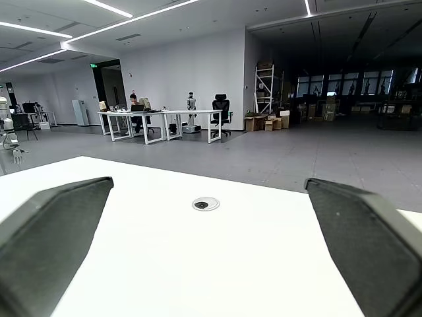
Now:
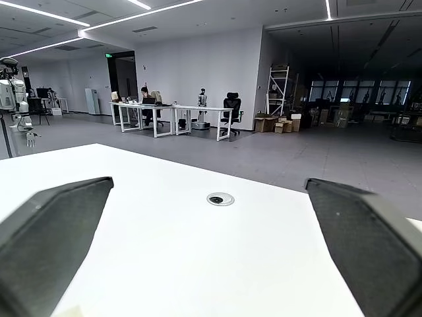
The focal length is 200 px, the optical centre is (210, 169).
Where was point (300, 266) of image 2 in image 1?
[281, 266]
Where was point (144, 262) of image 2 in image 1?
[126, 276]
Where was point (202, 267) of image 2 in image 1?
[184, 276]
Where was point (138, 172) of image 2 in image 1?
[124, 183]
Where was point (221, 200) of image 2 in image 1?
[206, 205]
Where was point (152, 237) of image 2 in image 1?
[135, 249]
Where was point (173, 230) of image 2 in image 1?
[156, 240]
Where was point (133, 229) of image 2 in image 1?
[116, 243]
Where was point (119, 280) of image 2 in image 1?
[100, 297]
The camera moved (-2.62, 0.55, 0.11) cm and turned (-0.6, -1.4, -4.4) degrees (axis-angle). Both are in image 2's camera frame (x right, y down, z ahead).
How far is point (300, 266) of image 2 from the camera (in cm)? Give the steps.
Same point in image 1: (281, 266)
Lens distortion: small
Without the rotation = (281, 266) rotated by (0.6, 1.4, 4.4) degrees = (279, 270)
Disparity in x = 279 - 300 = -21 px
Pixels from centre = 279 - 210 = 69 px
Depth = (focal length * move right - pixels from centre * move ahead) / disparity = (200 * (-2.62) - 69 * 0.11) / (-21) = (-524 - 7.59) / (-21) = -531.59 / (-21) = 25.3 cm
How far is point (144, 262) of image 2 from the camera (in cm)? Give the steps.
Same point in image 1: (126, 276)
Lens distortion: small
Without the rotation = (126, 276) rotated by (0.6, 1.4, 4.4) degrees = (124, 266)
Disparity in x = 124 - 144 = -20 px
Pixels from centre = 124 - 210 = -86 px
Depth = (focal length * move right - pixels from centre * move ahead) / disparity = (200 * (-2.62) - (-86) * 0.11) / (-20) = (-524 - (-9.46)) / (-20) = -514.54 / (-20) = 25.7 cm
